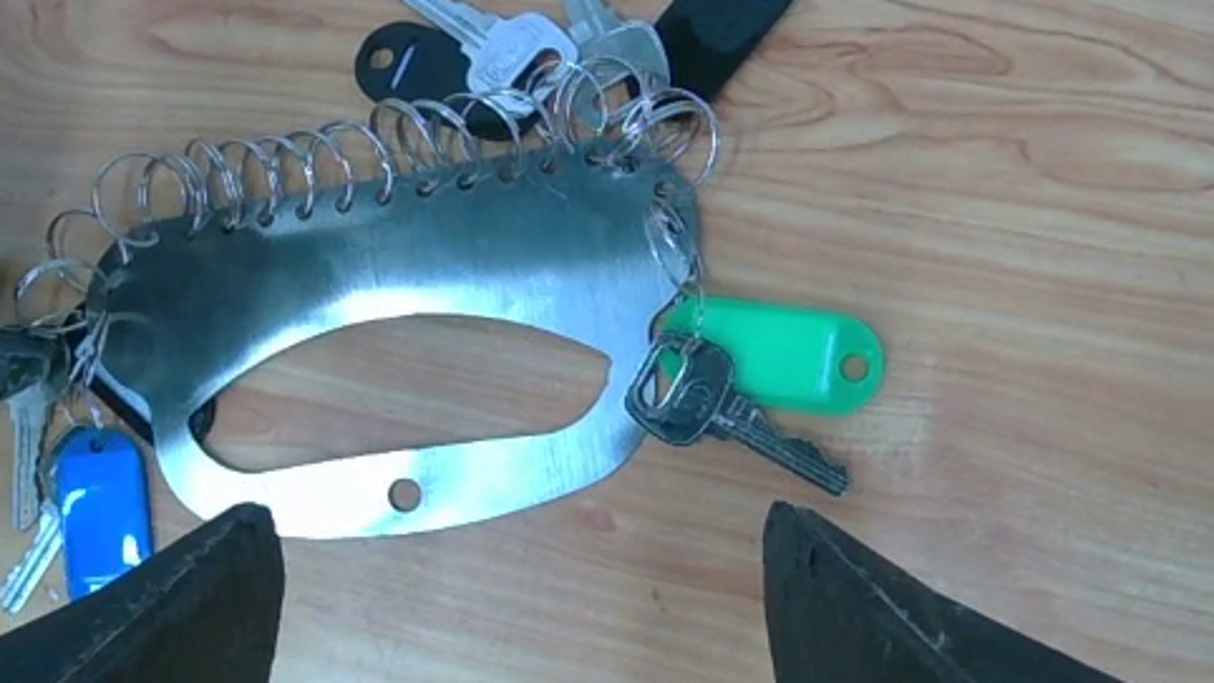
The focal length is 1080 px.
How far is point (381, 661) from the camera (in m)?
0.256
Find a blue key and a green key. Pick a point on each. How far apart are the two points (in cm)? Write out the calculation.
Blue key: pixel (99, 475), depth ≈ 26.7 cm
Green key: pixel (812, 361), depth ≈ 23.5 cm
Difference in the image plane ≈ 17.0 cm
Depth difference = 26.7 - 23.5 = 3.2 cm
Straight-line distance = √(difference in the image plane² + depth difference²) = √(17.0² + 3.2²) = 17.3 cm
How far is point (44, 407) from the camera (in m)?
0.273
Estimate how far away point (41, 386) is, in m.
0.271
